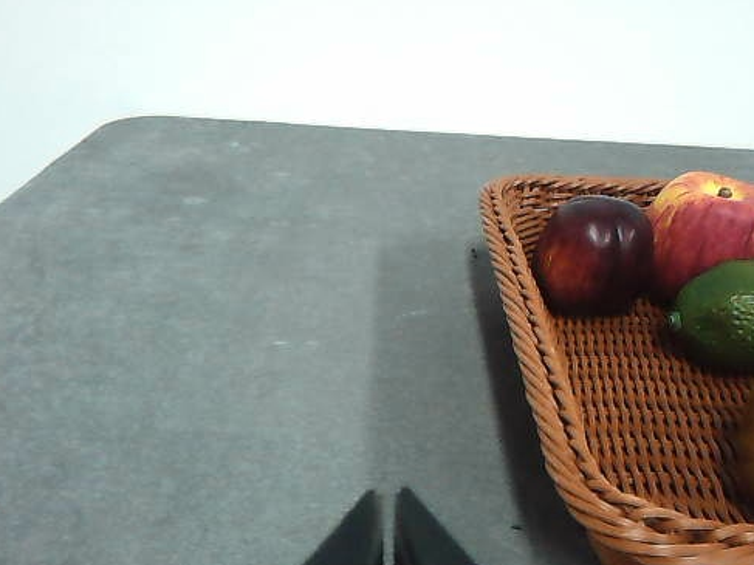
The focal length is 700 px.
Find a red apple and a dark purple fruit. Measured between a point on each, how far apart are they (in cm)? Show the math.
Red apple: pixel (709, 217), depth ≈ 36.3 cm
Dark purple fruit: pixel (592, 262), depth ≈ 36.1 cm
Gap across the image ≈ 6.5 cm
Depth gap = 36.3 − 36.1 = 0.2 cm
Straight-line distance = √(gap across the image² + depth gap²) = √(6.5² + 0.2²) = 6.5 cm
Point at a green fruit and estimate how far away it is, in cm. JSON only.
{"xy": [747, 316], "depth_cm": 32.3}
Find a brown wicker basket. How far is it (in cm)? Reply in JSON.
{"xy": [634, 421], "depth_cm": 31.5}
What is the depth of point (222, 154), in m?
0.622
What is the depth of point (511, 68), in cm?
67.5
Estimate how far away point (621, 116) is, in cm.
70.1
